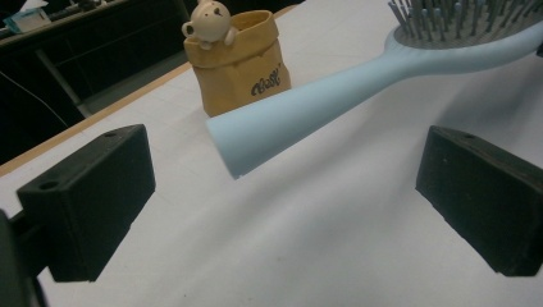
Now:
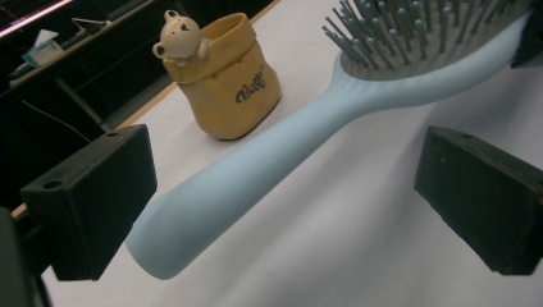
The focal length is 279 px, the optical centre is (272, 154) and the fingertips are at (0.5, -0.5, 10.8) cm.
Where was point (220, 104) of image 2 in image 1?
[236, 93]
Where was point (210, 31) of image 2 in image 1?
[236, 22]
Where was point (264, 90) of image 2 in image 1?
[278, 87]
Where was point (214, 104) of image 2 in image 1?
[229, 92]
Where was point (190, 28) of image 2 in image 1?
[222, 13]
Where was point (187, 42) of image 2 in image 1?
[217, 27]
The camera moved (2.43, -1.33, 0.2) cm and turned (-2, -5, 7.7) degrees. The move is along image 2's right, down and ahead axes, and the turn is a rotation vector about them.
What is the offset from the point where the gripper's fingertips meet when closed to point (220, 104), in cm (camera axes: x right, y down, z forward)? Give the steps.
In image 1: (236, 93)
Lens distortion: small
Without the rotation = (236, 93) rotated by (2, 5, -7.7) degrees = (252, 87)
Disparity in x = 252 − 220 = 32 px
Pixels from centre = 252 − 272 = -20 px
Depth = (focal length × move right − pixels from centre × move ahead) / disparity = (279 × 2.43 − (-20) × 0.2) / 32 = (677.97 − (-4)) / 32 = 681.97 / 32 = 21.3 cm
Right of the camera = (x − centre x) × depth / focal length = (220 − 272) × 21.3 / 279 = -4.0 cm
Down from the camera = (y − centre y) × depth / focal length = (104 − 154) × 21.3 / 279 = -3.8 cm
From the fingertips = (right, down, depth) − fingertips = (-4.0, -3.8, 21.3) − (0.5, -0.5, 10.8) = (-4.5, -3.3, 10.5) cm
Is that point where the fingertips would close? no
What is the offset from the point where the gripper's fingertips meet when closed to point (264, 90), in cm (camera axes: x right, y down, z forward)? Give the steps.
In image 1: (278, 87)
Lens distortion: small
Without the rotation = (278, 87) rotated by (2, 5, -7.7) degrees = (293, 74)
Disparity in x = 293 − 264 = 29 px
Pixels from centre = 293 − 272 = 21 px
Depth = (focal length × move right − pixels from centre × move ahead) / disparity = (279 × 2.43 − 21 × 0.2) / 29 = (677.97 − 4.2) / 29 = 673.77 / 29 = 23.2 cm
Right of the camera = (x − centre x) × depth / focal length = (264 − 272) × 23.2 / 279 = -0.7 cm
Down from the camera = (y − centre y) × depth / focal length = (90 − 154) × 23.2 / 279 = -5.3 cm
From the fingertips = (right, down, depth) − fingertips = (-0.7, -5.3, 23.2) − (0.5, -0.5, 10.8) = (-1.2, -4.8, 12.4) cm
Is that point where the fingertips would close? no
